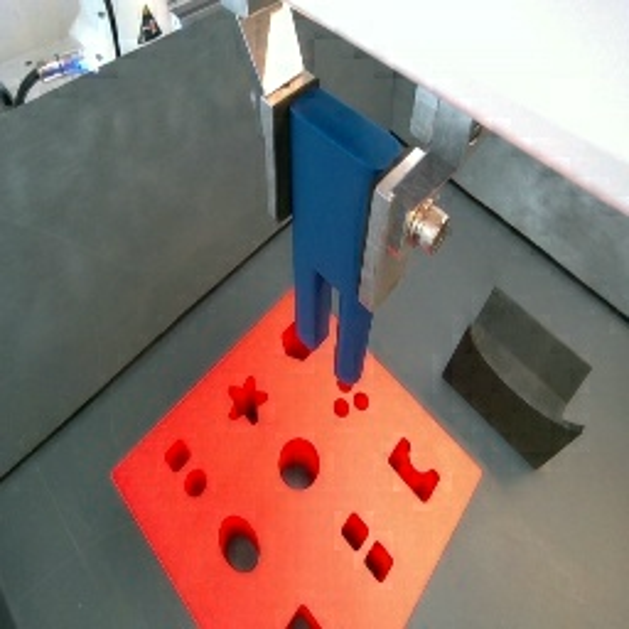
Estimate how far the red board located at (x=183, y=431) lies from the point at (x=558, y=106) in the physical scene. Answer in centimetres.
~33.1 centimetres.

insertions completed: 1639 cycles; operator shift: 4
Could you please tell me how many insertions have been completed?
1639 cycles

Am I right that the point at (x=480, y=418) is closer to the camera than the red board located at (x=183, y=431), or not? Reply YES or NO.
NO.

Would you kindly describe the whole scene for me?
A metal gripper is holding a two-pronged piece above a flat board with holes cut in various shapes. A dark block with a curved side rests on the grey surface nearby. Grey panels stand behind, and some white equipment with a cable is partly visible in the top left corner.

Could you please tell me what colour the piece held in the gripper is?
The piece held in the gripper is blue.

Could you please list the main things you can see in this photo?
Metal gripper, held piece, board with holes, dark block, grey panels

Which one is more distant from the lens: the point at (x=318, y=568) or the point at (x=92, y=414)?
The point at (x=92, y=414).

